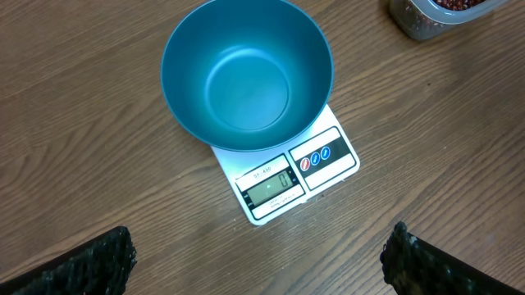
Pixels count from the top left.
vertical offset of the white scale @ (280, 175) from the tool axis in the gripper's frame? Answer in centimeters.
9.7 down
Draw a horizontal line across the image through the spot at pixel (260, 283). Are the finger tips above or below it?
above
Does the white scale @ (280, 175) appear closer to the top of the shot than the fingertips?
yes
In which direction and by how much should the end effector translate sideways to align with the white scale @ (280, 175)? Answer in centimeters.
2.0 to the right
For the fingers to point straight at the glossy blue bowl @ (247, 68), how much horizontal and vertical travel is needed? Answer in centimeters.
2.0 to the left, 1.6 up
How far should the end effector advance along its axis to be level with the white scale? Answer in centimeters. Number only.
20.1
